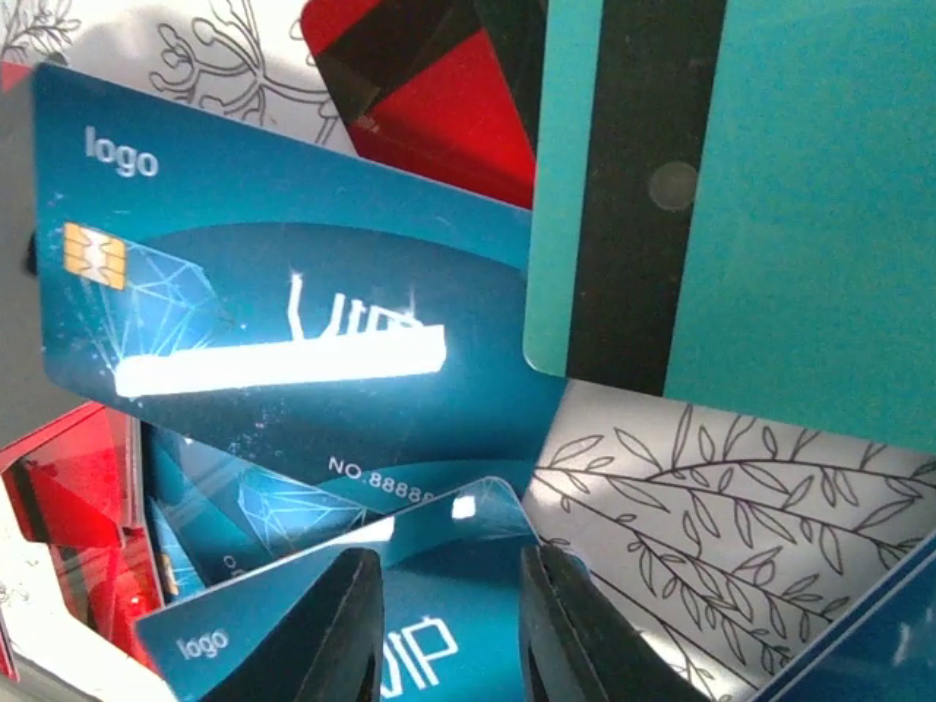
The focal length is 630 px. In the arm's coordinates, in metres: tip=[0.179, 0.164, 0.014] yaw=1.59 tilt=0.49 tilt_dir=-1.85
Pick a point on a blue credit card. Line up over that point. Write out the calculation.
Blue credit card: pixel (451, 541)
Where the gripper would land: (471, 565)
Gap right in the picture: about -0.004 m
Gap up in the picture: about 0.003 m
Picture right, in the arm's axes = (cos(yaw), sin(yaw)) = (cos(1.59), sin(1.59)) = (-0.019, 1.000)
Picture up, in the arm's axes = (-sin(yaw), cos(yaw)) = (-1.000, -0.019)
Move = gap right * picture right + gap up * picture up = -0.004 * (-0.019, 1.000) + 0.003 * (-1.000, -0.019) = (-0.003, -0.004) m
Goal = tip + move = (0.179, 0.164) + (-0.003, -0.004) = (0.176, 0.160) m
Distance to move = sqrt((-0.003)^2 + (-0.004)^2) = 0.005 m
Lined up before the move (within 0.02 m)? 0.005 < 0.02, so yes
